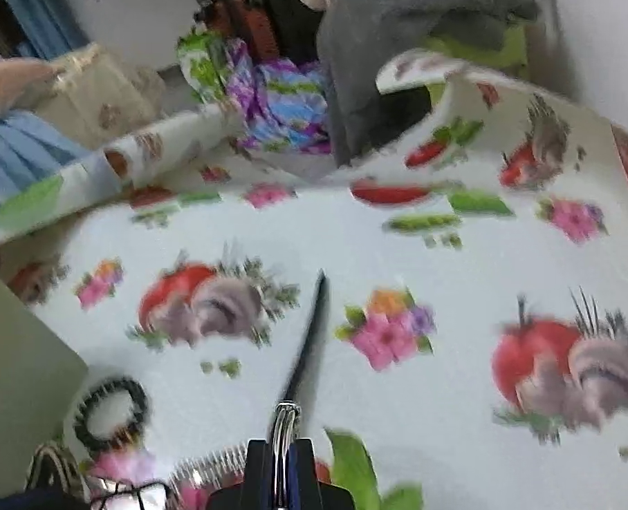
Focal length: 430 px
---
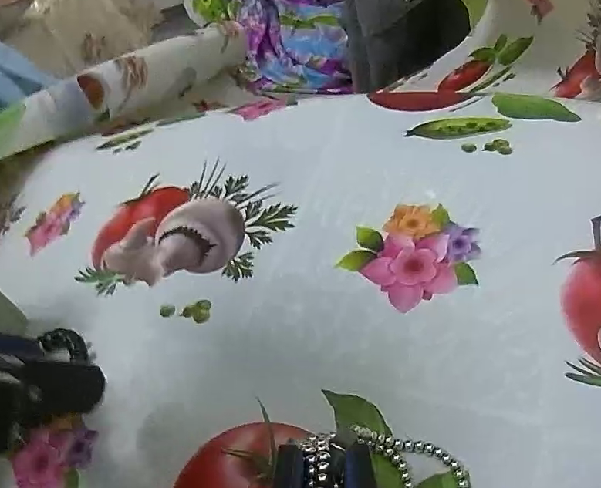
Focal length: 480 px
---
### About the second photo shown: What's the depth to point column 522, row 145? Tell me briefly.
Roughly 220 millimetres.

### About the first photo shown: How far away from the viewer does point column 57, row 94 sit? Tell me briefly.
Around 597 millimetres.

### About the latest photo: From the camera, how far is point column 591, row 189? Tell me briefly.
About 192 millimetres.

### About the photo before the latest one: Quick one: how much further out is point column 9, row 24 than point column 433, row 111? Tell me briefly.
Estimated 642 millimetres.

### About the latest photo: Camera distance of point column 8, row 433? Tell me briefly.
The camera is 88 millimetres from point column 8, row 433.

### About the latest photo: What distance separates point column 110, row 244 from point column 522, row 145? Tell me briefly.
It comes to 226 millimetres.

